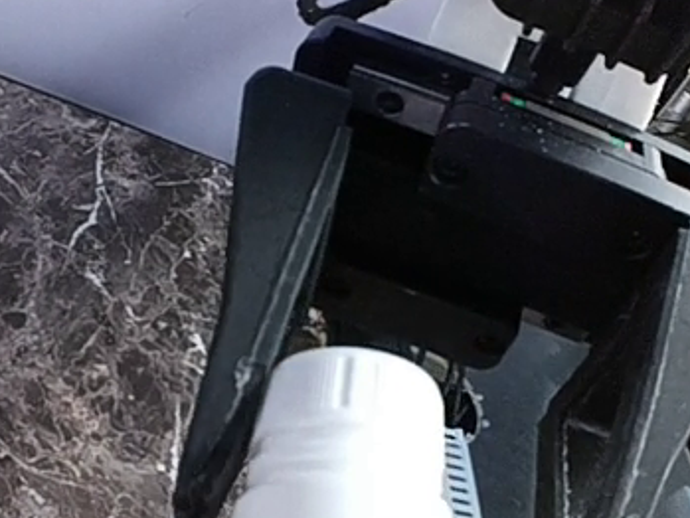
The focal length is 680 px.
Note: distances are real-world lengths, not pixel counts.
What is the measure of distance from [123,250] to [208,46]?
270 mm

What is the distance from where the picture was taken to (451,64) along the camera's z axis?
5.44 inches

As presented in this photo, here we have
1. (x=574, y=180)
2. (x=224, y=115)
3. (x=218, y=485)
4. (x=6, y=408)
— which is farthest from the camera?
(x=224, y=115)

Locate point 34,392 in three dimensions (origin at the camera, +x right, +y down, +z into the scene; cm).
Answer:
(-19.2, 8.3, 38.5)

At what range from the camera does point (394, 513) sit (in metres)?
0.083

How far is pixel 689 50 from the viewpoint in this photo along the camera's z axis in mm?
92

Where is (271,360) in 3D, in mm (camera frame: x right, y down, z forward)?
(-11, 16, 103)

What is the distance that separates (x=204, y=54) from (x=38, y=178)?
9.52 inches

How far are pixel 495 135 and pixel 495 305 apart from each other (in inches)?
2.01

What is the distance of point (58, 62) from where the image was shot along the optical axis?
2.213 ft

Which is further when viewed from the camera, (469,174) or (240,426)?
(469,174)

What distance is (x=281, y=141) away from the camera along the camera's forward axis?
0.387ft

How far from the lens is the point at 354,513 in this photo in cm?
8.1

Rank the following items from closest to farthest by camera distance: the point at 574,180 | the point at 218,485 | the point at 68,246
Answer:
1. the point at 218,485
2. the point at 574,180
3. the point at 68,246

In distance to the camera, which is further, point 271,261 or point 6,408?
point 6,408

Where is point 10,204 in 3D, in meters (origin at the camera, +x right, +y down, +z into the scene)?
(-0.261, -0.043, 0.487)

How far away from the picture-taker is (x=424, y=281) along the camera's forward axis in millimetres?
160

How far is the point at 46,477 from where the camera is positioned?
1.142ft

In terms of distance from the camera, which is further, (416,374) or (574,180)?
(574,180)

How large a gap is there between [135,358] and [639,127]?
15.16 inches

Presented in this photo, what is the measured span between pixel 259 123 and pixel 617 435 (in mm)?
83

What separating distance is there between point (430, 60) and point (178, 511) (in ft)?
0.330

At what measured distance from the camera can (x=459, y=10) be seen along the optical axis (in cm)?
13.5
